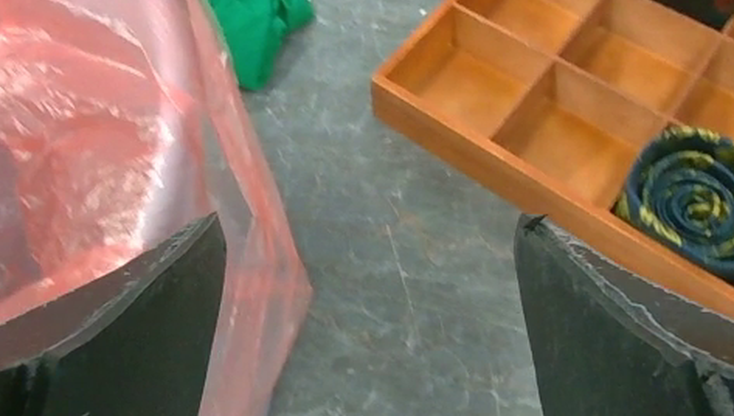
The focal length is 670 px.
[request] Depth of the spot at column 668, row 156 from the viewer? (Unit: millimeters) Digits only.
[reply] 406
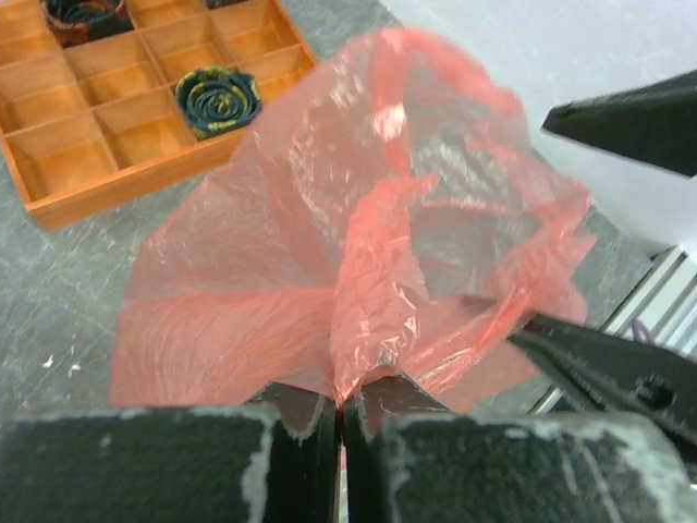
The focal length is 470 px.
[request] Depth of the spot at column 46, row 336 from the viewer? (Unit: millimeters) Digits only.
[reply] 445
